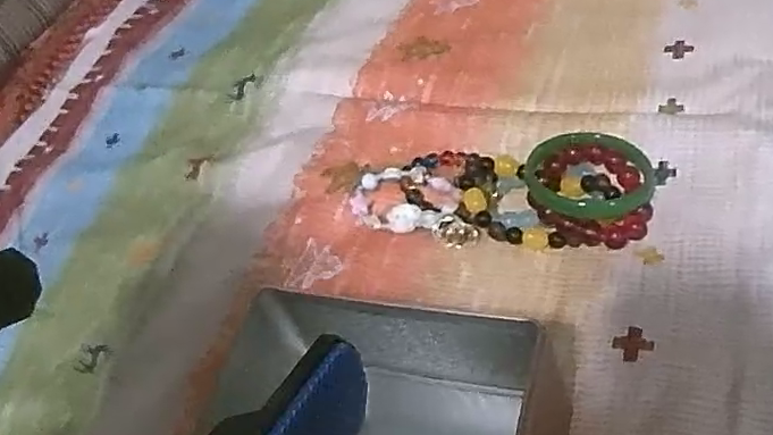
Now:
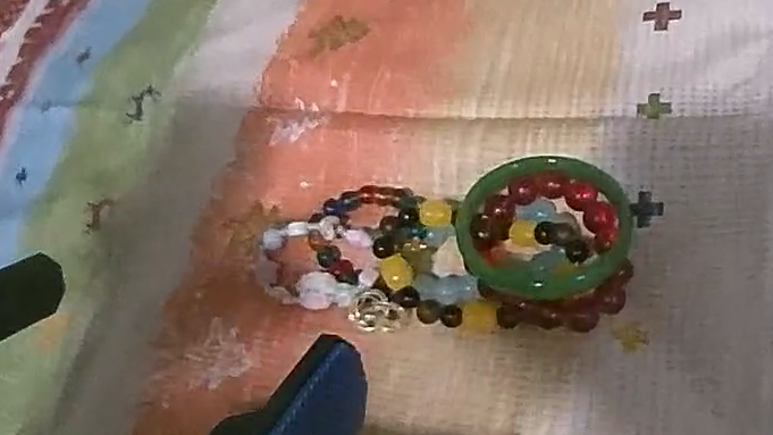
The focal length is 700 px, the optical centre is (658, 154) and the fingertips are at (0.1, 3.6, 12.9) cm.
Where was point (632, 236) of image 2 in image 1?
[653, 190]
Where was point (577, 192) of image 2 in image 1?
[613, 158]
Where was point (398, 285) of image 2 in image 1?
[477, 209]
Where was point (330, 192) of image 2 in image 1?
[417, 153]
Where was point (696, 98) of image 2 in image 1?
[704, 102]
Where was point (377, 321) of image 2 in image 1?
[454, 239]
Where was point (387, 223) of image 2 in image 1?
[464, 175]
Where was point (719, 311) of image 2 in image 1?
[717, 239]
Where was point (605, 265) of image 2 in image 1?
[634, 203]
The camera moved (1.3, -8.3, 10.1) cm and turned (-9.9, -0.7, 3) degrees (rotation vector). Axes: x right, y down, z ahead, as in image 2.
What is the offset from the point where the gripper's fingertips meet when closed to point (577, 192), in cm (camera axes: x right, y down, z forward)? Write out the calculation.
In image 1: (613, 158)
Lens distortion: small
Without the rotation = (613, 158) rotated by (9.9, 0.7, -3) degrees = (618, 38)
Disparity in y = 38 - 192 = -154 px
Pixels from centre = 38 - 154 = -116 px
Depth = (focal length * move down - pixels from centre * move ahead) / disparity = (700 * (-8.3) - (-116) * 10.1) / (-154) = (-5810 - (-1171.6)) / (-154) = -4638.4 / (-154) = 30.1 cm
Right of the camera = (x - centre x) * depth / focal length = (577 - 658) * 30.1 / 700 = -3.5 cm
Down from the camera = (y - centre y) * depth / focal length = (192 - 154) * 30.1 / 700 = 1.6 cm
Offset = (right, down, depth) - fingertips = (-3.5, 1.6, 30.1) - (0.1, 3.6, 12.9) = (-3.6, -2.0, 17.2) cm
Would the fingertips close on that exact spot? no
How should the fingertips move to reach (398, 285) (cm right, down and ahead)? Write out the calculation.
In image 1: (477, 209)
Lens distortion: significant, but it mostly cancels in the depth
Without the rotation = (477, 209) rotated by (9.9, 0.7, -3) degrees = (486, 97)
Disparity in y = 97 - 285 = -188 px
Pixels from centre = 97 - 154 = -57 px
Depth = (focal length * move down - pixels from centre * move ahead) / disparity = (700 * (-8.3) - (-57) * 10.1) / (-188) = (-5810 - (-575.7)) / (-188) = -5234.3 / (-188) = 27.8 cm
Right of the camera ~ -11.0 cm
Down from the camera ~ 5.5 cm
Offset = (right, down, depth) - fingertips = (-11.0, 5.5, 27.8) - (0.1, 3.6, 12.9) = (-11.1, 1.9, 14.9) cm
Would the fingertips close on that exact spot? no
